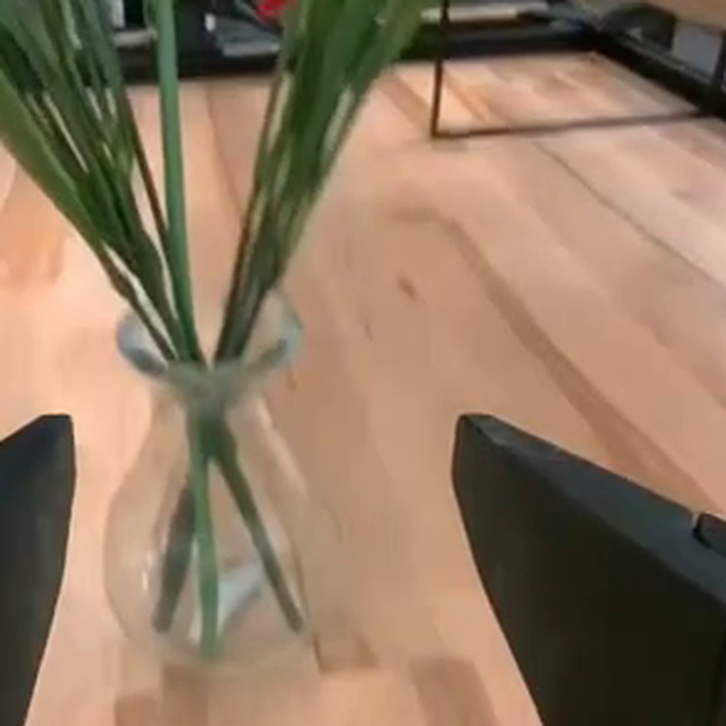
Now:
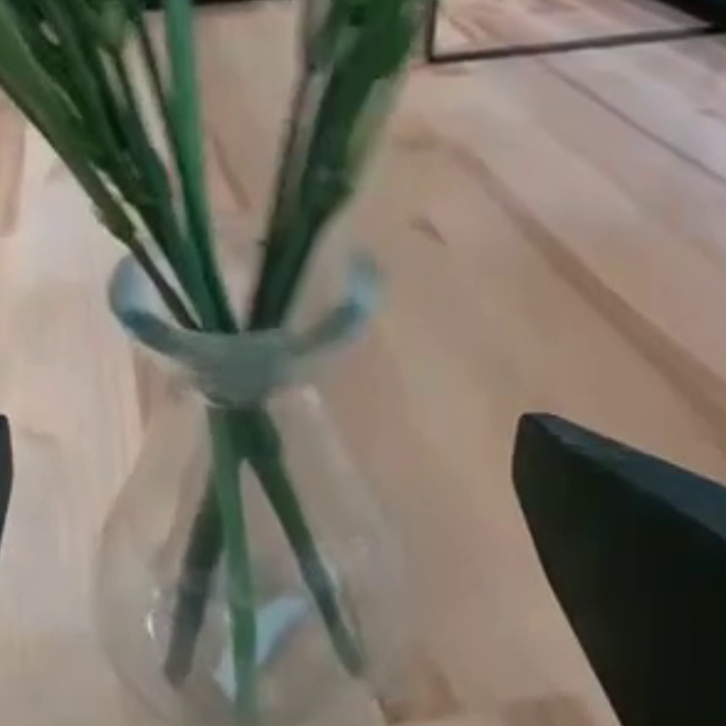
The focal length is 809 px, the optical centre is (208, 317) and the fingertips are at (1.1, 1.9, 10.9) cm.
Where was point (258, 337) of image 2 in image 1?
[220, 367]
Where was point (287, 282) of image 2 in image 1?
[246, 327]
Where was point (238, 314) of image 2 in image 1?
[207, 350]
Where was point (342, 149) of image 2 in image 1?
[287, 227]
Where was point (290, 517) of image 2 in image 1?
[245, 504]
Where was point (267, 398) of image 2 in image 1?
[227, 413]
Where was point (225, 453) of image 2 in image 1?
[197, 454]
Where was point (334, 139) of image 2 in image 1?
[282, 219]
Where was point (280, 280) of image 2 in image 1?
[240, 325]
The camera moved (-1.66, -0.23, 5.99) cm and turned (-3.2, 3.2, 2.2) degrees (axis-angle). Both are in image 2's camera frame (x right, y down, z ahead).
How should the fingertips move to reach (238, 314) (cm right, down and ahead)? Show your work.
Match in image 1: (207, 350)
Lens distortion: small
Corrected for the turn = (207, 350) rotated by (3.2, -3.2, -2.2) degrees = (162, 306)
Shift in x = 162 - 238 = -76 px
Pixels from centre = 162 - 208 = -46 px
Depth = (focal length * move right - pixels from centre * move ahead) / shift = (809 * (-1.66) - (-46) * 5.99) / (-76) = (-1342.94 - (-275.54)) / (-76) = -1067.4 / (-76) = 14.0 cm
Right of the camera = (x - centre x) * depth / focal length = (238 - 208) * 14.0 / 809 = 0.5 cm
Down from the camera = (y - centre y) * depth / focal length = (314 - 317) * 14.0 / 809 = -0.1 cm
Offset = (right, down, depth) - fingertips = (0.5, -0.1, 14.0) - (1.1, 1.9, 10.9) = (-0.6, -2.0, 3.1) cm
Between the fingers? no
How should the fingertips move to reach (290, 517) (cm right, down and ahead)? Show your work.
Match in image 1: (245, 504)
Lens distortion: small
Corrected for the turn = (245, 504) rotated by (3.2, -3.2, -2.2) degrees = (206, 456)
Shift in x = 206 - 290 = -84 px
Pixels from centre = 206 - 208 = -2 px
Depth = (focal length * move right - pixels from centre * move ahead) / shift = (809 * (-1.66) - (-2) * 5.99) / (-84) = (-1342.94 - (-11.98)) / (-84) = -1330.96 / (-84) = 15.8 cm
Right of the camera = (x - centre x) * depth / focal length = (290 - 208) * 15.8 / 809 = 1.6 cm
Down from the camera = (y - centre y) * depth / focal length = (517 - 317) * 15.8 / 809 = 3.9 cm
Offset = (right, down, depth) - fingertips = (1.6, 3.9, 15.8) - (1.1, 1.9, 10.9) = (0.5, 2.0, 4.9) cm
Between the fingers? no
